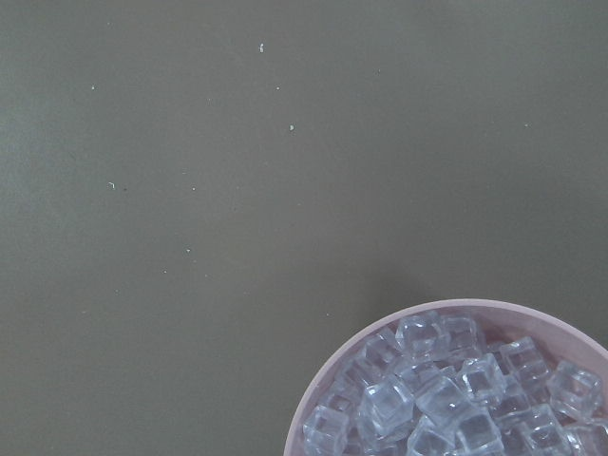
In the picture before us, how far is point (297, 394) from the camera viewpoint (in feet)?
1.085

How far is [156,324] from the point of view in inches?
13.68

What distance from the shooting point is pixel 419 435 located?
0.841 ft

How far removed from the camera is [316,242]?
0.339m

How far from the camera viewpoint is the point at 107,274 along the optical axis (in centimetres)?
35.6

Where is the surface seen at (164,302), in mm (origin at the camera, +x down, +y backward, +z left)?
(57, -348, 110)

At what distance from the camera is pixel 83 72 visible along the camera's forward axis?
374mm

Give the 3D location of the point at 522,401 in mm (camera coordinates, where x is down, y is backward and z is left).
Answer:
(102, -263, -130)

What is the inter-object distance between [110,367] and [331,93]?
27.7 centimetres

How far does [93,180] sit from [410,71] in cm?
27.0

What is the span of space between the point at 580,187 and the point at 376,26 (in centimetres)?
19.6

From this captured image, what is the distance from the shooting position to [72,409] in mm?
349

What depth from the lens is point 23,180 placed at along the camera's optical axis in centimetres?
37.1

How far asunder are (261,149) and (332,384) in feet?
0.607

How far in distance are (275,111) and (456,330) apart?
211 mm

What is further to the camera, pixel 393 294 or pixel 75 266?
pixel 75 266

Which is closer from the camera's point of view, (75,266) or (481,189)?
(481,189)

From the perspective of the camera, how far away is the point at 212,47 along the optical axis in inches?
14.28

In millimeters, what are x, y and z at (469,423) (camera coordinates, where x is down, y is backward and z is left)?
(111, -254, -95)

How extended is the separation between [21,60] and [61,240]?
0.539 ft

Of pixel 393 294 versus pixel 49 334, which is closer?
pixel 393 294
